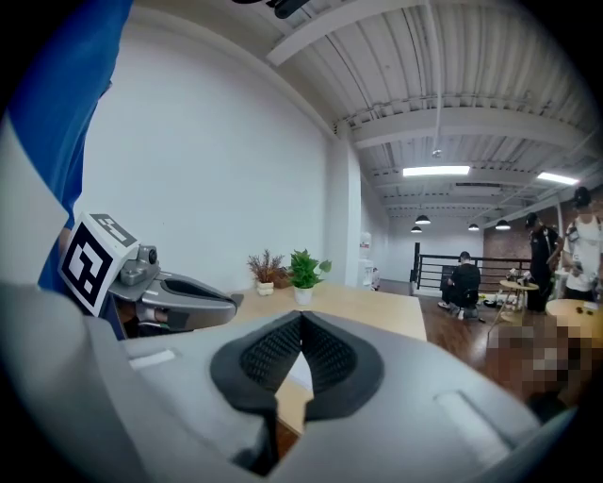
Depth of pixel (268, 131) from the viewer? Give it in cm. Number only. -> 100
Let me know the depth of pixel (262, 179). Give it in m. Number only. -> 1.00
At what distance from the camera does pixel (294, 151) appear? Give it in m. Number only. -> 1.26
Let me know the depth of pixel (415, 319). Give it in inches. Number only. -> 20
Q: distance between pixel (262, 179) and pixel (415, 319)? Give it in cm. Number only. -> 128
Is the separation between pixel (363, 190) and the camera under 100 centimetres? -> no
